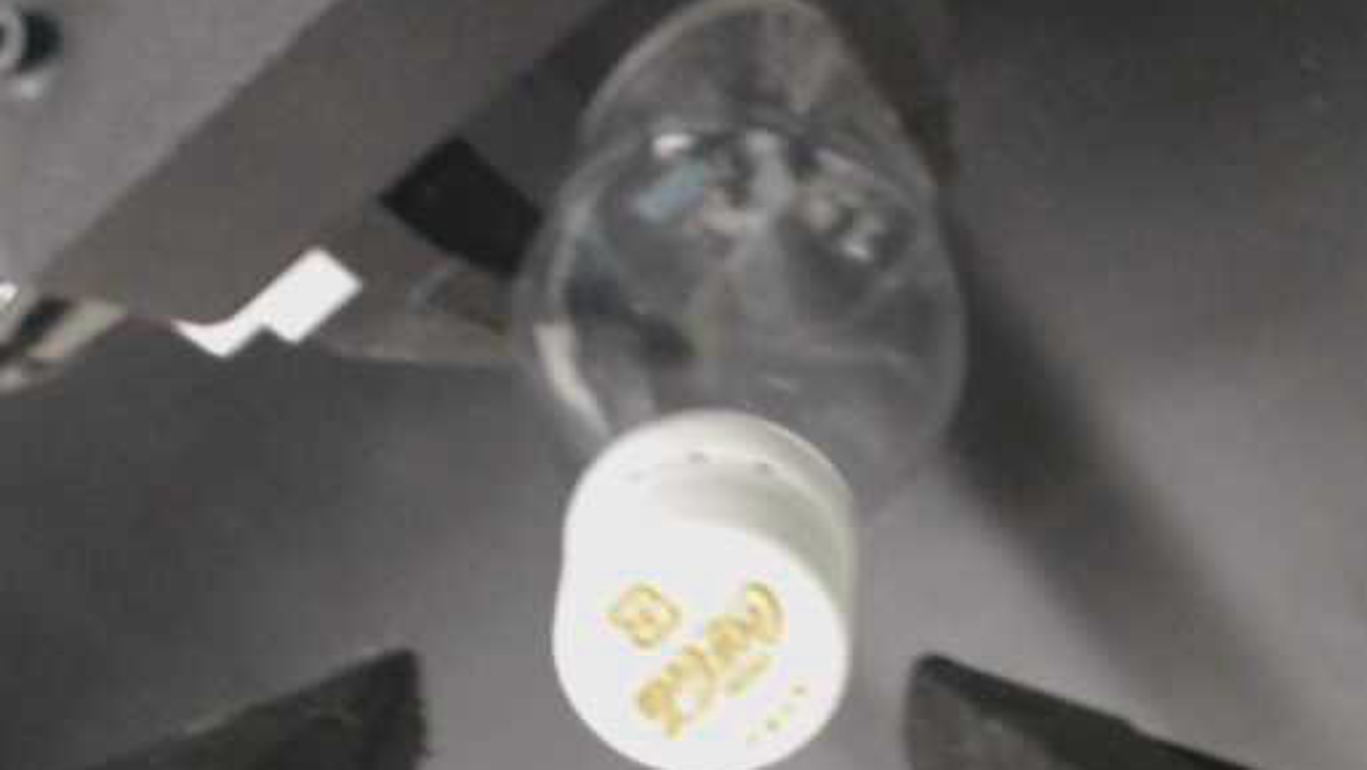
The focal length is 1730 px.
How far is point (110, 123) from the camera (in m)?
0.155
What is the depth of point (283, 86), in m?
0.154
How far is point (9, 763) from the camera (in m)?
0.468
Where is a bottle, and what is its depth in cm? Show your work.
Pixel: (742, 307)
Edge pixels: (516, 301), (920, 460)
Apparent size = √((920 - 516)² + (460 - 301)²) = 434 px
Physical size ≈ 6.0 cm
Distance from the camera = focal length × physical size / apparent size = 1730 × 6.0 / 434 = 23.9 cm
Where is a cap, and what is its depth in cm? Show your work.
Pixel: (710, 526)
Edge pixels: (562, 586), (852, 600)
Apparent size = √((852 - 562)² + (600 - 586)²) = 290 px
Physical size ≈ 3.0 cm
Distance from the camera = focal length × physical size / apparent size = 1730 × 3.0 / 290 = 17.9 cm
